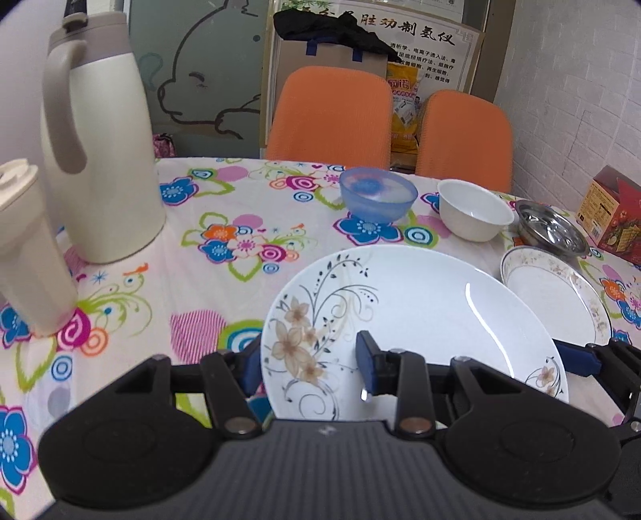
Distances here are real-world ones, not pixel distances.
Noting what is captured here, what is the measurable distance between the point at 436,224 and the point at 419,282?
235 millimetres

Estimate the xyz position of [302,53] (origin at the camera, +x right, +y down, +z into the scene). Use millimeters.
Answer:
(-108, -812, 929)

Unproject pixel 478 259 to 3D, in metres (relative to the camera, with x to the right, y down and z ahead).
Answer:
(0.188, -0.009, 0.349)

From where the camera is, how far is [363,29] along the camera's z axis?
0.932 meters

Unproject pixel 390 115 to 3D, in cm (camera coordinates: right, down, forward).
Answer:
(17.8, -45.3, 80.8)

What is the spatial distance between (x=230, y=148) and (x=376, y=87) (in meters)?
0.924

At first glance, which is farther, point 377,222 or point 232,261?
point 377,222

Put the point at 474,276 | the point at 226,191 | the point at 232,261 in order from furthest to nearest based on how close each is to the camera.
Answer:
the point at 226,191
the point at 232,261
the point at 474,276

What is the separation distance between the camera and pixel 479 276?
0.187 metres

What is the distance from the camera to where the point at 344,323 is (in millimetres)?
170

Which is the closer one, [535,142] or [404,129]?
[535,142]

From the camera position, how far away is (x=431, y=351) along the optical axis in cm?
17.0

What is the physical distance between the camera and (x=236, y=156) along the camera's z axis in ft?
4.733

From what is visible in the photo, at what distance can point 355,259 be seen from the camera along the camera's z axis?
0.614 feet

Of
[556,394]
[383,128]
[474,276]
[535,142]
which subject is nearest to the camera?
[556,394]

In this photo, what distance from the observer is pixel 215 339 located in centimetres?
22.3

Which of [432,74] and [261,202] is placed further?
[432,74]

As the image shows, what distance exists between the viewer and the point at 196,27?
0.963m

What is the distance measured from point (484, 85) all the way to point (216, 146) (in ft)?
4.624

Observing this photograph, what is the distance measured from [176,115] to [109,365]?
4.982ft

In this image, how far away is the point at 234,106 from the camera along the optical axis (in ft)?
4.174

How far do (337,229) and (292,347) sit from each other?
23.3 centimetres

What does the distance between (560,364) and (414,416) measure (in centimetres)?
14.5
